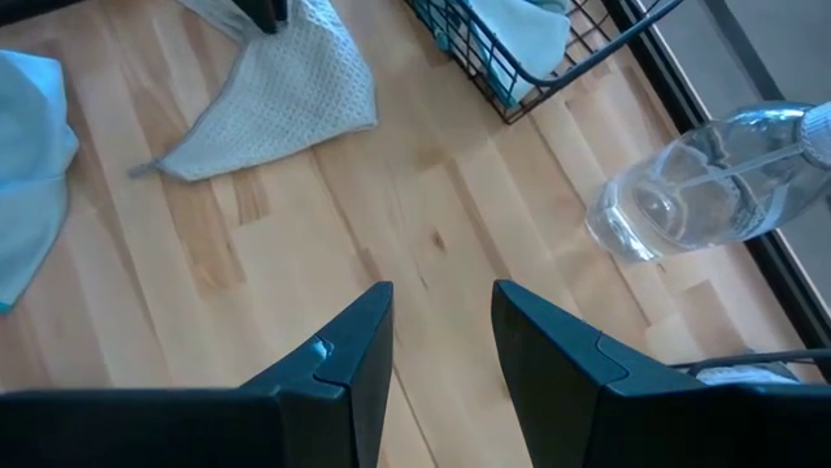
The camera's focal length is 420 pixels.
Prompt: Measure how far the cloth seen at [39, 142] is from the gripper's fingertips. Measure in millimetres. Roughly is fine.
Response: 445 millimetres

